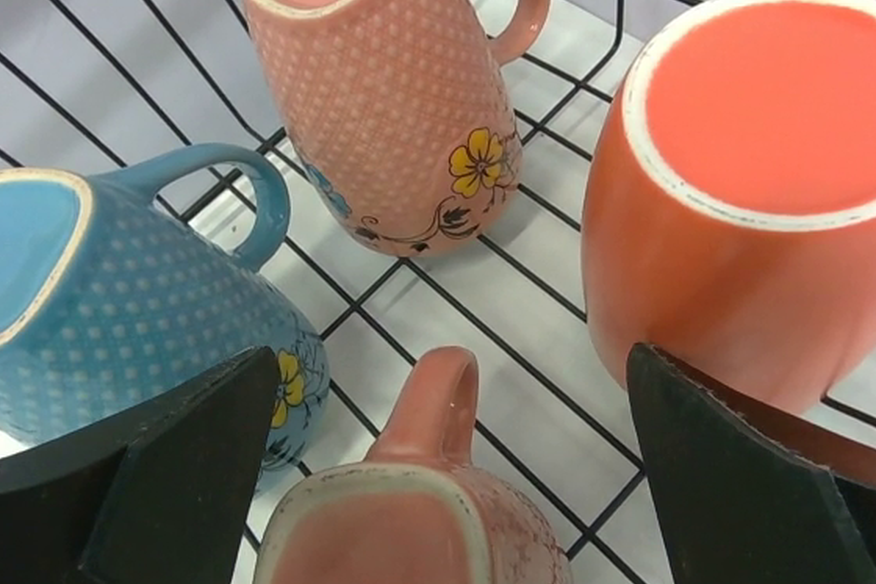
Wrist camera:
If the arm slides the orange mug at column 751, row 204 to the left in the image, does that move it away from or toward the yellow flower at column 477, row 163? toward
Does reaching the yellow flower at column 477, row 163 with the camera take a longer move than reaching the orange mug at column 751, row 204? yes
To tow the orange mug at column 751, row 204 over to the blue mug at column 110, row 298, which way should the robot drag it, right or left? left
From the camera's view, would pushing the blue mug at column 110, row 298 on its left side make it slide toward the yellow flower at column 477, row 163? yes
